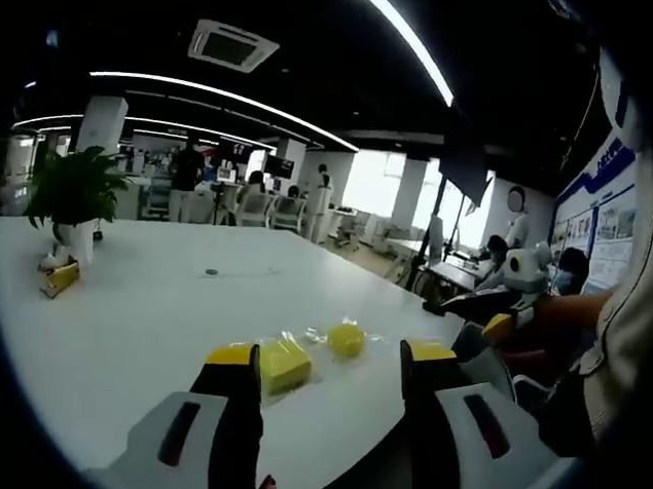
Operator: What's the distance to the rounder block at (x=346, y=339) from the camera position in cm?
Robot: approximately 41.0 cm
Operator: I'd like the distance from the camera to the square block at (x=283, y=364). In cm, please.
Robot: approximately 29.5 cm
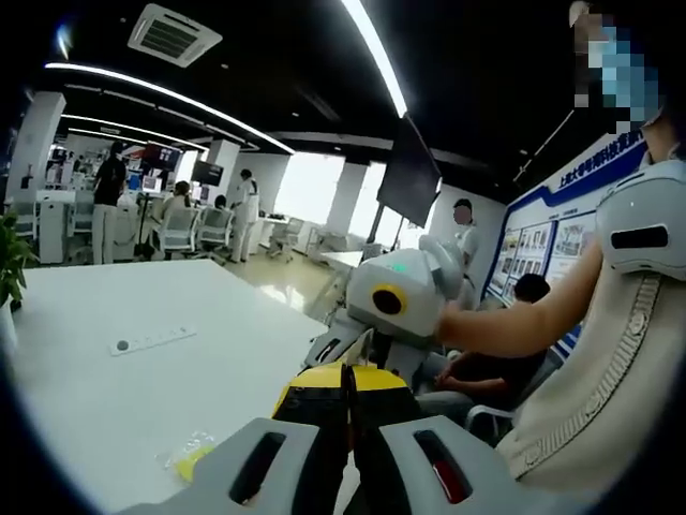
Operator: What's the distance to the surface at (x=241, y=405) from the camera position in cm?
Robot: approximately 37.5 cm
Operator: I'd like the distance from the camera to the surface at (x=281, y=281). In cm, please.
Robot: approximately 351.2 cm
